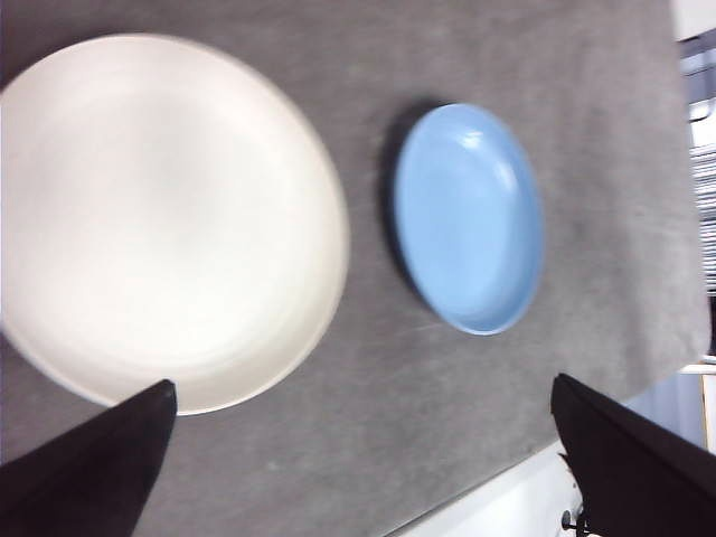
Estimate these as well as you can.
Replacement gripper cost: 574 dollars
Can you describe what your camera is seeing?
A large white plate and a smaller blue oval dish sit empty on a dark grey surface, with two dark gripper fingers showing at the bottom corners.

Quick sanity check: the white plate at (157, 212) more than 200 millimeters out from the camera? (Y/N)
Y

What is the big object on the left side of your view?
It is a white, round plate.

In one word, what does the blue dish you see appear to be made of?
Plastic

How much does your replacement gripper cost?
The replacement gripper costs 574 dollars.

What's the camera depth reading for the blue plate at (470, 219)?
Roughly 462 millimeters

